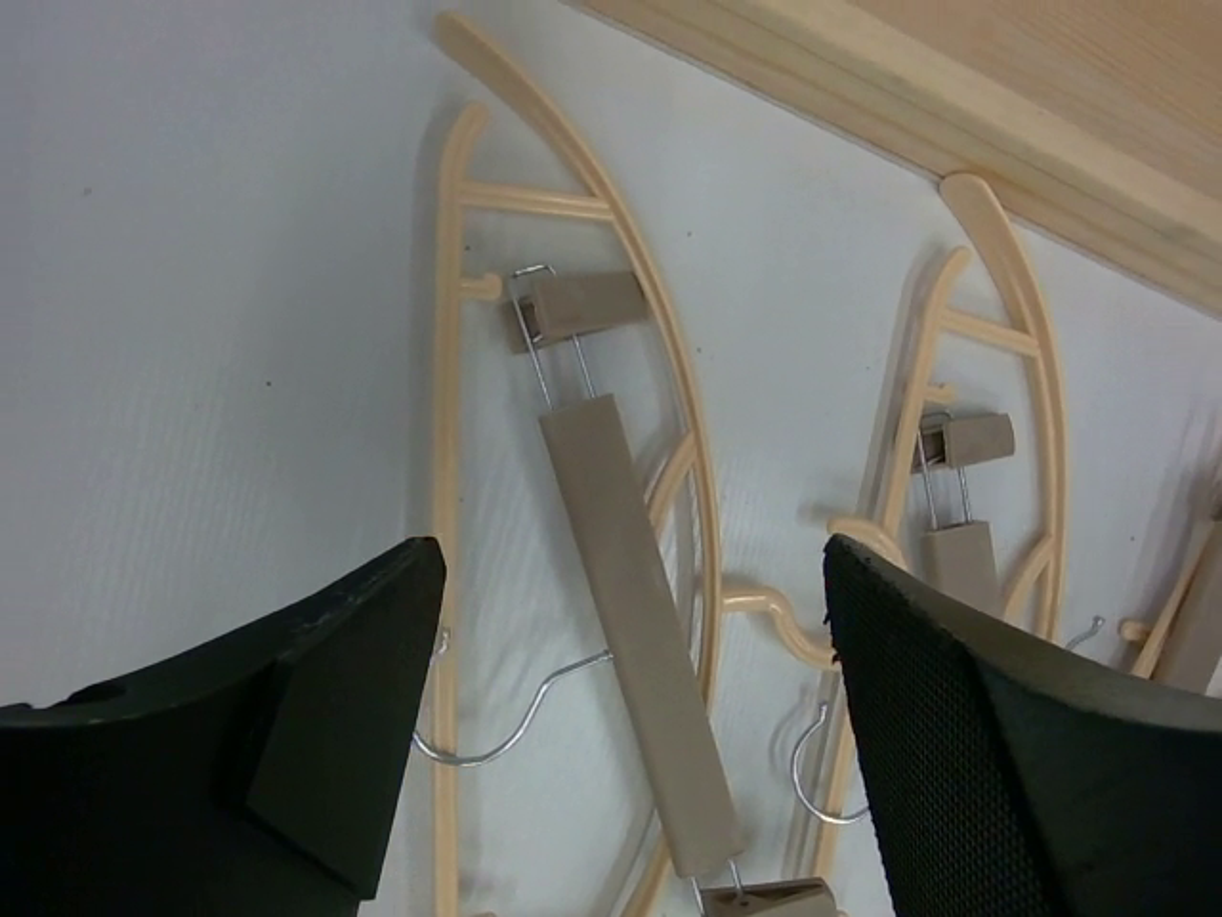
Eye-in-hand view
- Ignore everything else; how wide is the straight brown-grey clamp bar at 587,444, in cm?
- 2.7 cm
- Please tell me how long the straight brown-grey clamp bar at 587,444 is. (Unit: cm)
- It comes to about 18.7 cm.
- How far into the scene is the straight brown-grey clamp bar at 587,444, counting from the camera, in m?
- Estimated at 0.273 m.
